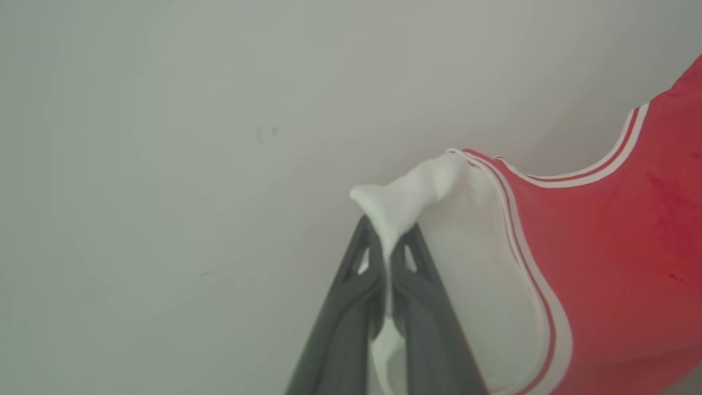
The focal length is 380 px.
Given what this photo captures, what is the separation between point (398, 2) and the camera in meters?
0.28

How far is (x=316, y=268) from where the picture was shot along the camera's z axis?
0.38 meters

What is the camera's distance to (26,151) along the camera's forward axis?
283 mm

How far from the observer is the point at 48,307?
1.139 ft

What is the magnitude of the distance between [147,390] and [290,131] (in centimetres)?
32.2

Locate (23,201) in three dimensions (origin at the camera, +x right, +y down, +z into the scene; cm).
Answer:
(-23.5, 0.3, 29.9)

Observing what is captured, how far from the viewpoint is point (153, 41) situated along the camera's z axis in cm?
26.4

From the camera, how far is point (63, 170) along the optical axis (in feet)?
0.96

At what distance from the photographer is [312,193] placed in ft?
1.12

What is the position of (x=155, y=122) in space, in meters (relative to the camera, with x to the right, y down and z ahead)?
(-0.138, -0.054, 0.289)

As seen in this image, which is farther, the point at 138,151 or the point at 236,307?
the point at 236,307

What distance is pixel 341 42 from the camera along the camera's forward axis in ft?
0.93

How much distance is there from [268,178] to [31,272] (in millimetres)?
200

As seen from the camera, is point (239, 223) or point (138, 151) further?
point (239, 223)

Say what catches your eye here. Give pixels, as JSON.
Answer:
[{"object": "garment", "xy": [688, 239]}]

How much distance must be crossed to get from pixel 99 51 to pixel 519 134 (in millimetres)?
336

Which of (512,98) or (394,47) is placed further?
(512,98)

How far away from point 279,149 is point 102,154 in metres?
0.12
